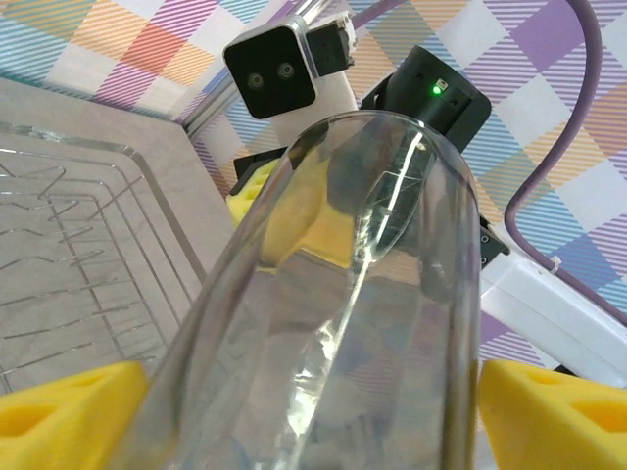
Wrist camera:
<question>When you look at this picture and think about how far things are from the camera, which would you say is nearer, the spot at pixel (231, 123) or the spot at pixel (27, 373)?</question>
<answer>the spot at pixel (27, 373)</answer>
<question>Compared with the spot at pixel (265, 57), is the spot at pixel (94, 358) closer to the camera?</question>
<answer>no</answer>
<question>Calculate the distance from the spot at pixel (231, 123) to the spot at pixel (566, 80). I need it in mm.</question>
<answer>655 millimeters</answer>
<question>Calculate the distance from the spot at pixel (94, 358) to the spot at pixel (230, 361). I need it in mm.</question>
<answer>422 millimeters</answer>
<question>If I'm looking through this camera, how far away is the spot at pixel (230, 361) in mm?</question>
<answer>69 millimeters</answer>
